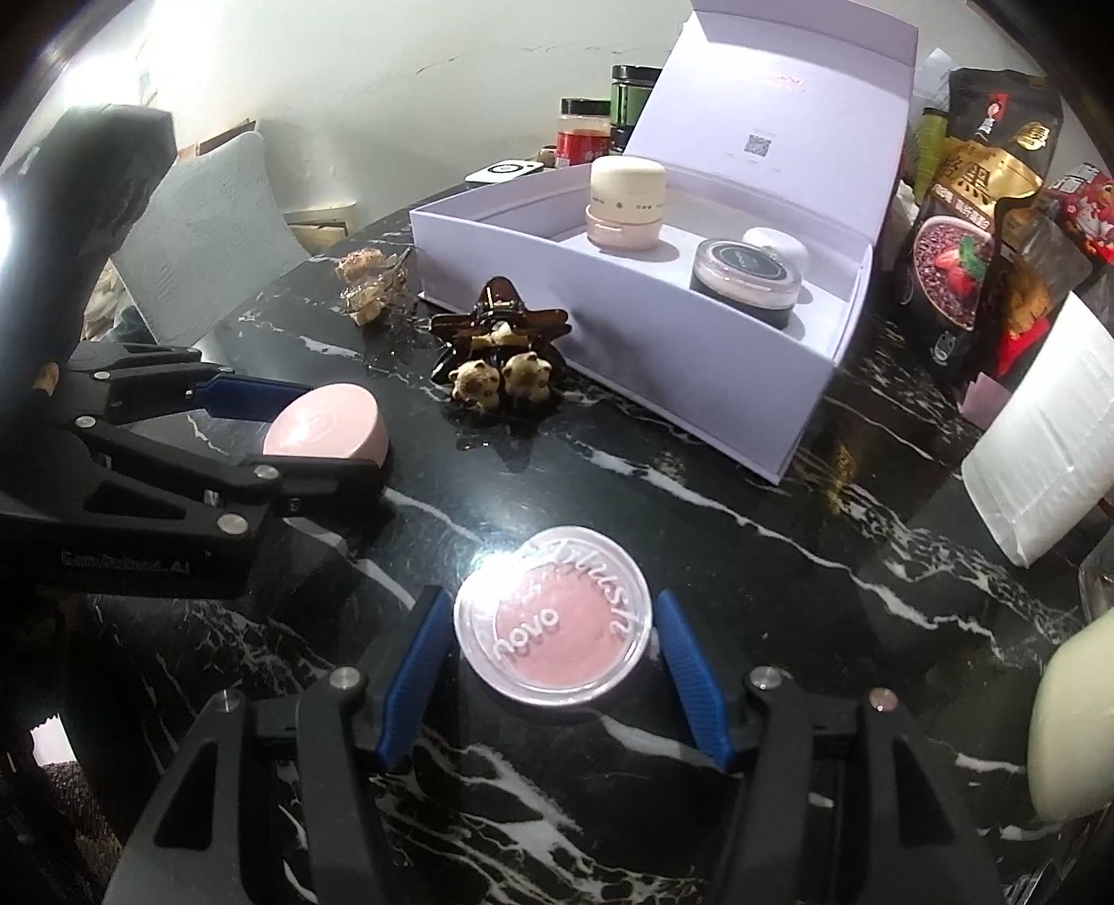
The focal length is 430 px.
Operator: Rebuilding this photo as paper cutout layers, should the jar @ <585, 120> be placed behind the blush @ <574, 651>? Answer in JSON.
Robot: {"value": "yes"}
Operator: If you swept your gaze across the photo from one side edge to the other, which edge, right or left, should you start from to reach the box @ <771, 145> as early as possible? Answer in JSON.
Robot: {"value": "right"}
